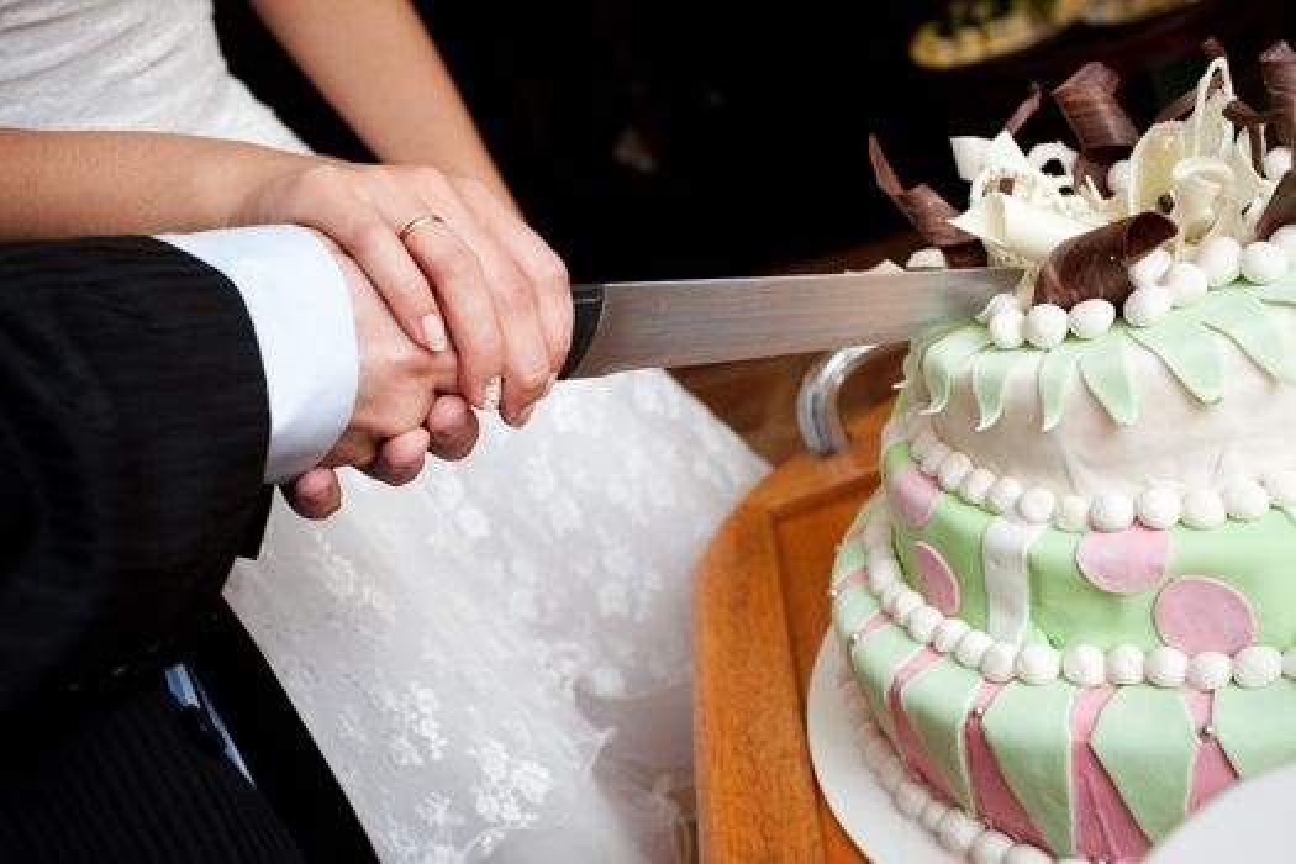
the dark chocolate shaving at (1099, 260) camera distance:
886 mm.
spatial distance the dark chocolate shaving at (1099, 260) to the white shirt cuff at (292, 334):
349 mm.
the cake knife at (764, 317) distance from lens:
918 mm.
